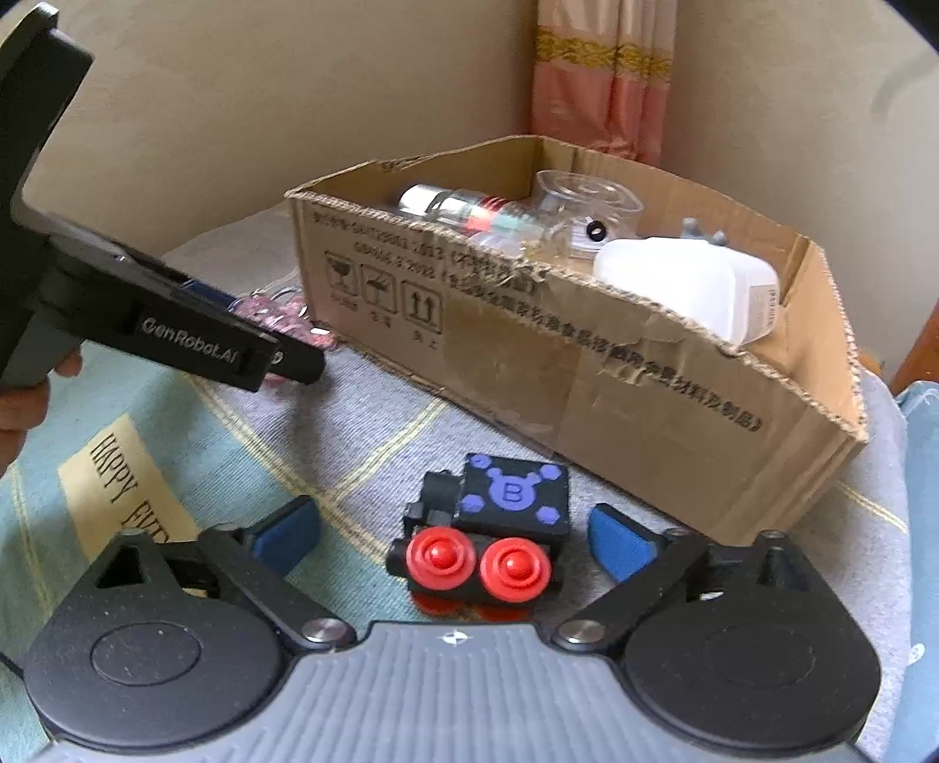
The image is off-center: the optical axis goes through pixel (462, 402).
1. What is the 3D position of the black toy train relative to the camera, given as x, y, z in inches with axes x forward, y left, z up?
4.8, -0.3, -1.6
